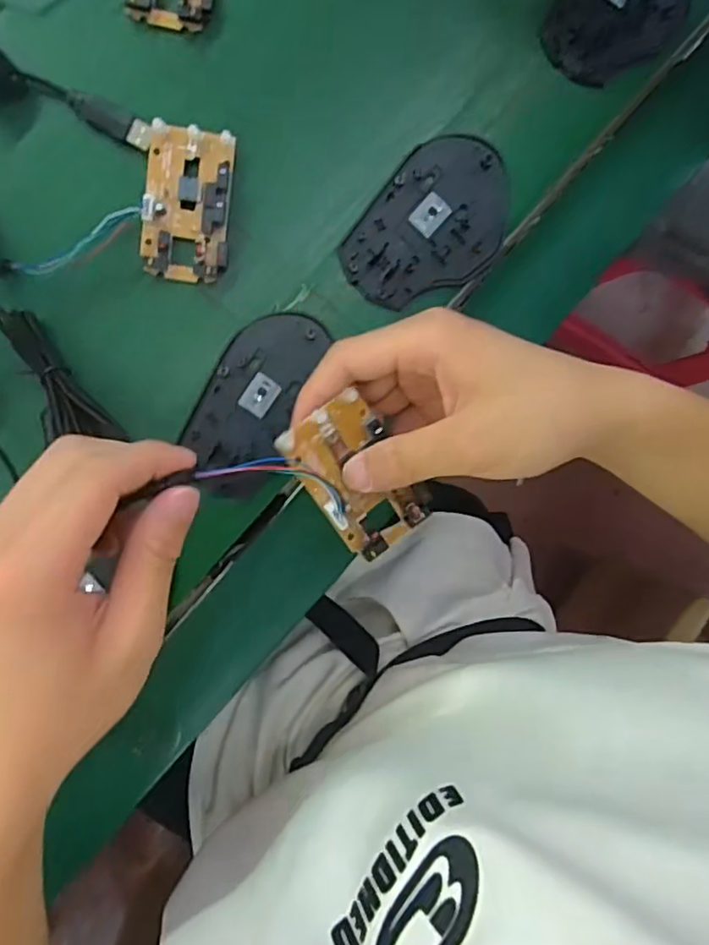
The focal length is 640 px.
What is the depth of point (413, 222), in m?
0.369
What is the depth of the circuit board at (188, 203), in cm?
34.7
